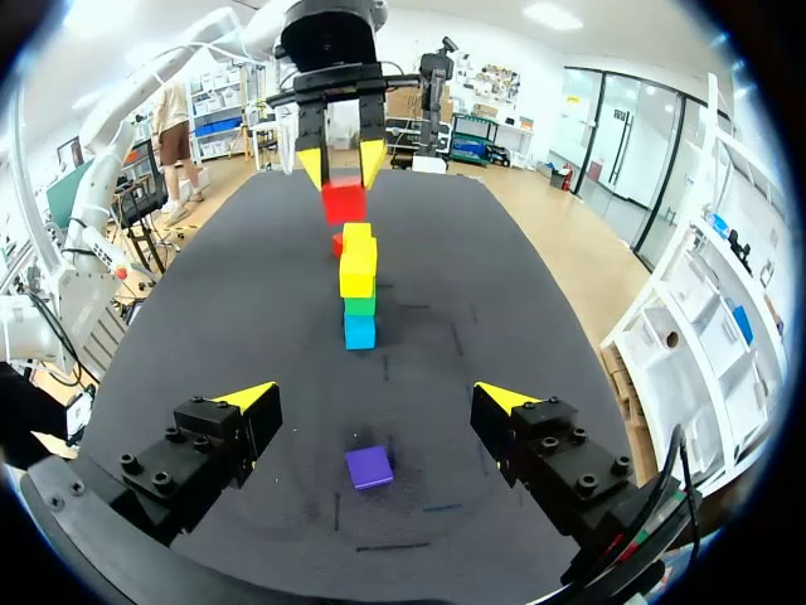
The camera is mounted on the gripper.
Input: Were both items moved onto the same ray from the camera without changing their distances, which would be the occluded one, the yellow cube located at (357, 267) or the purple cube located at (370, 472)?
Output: the yellow cube
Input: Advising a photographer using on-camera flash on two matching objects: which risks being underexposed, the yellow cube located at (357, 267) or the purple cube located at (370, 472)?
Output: the yellow cube
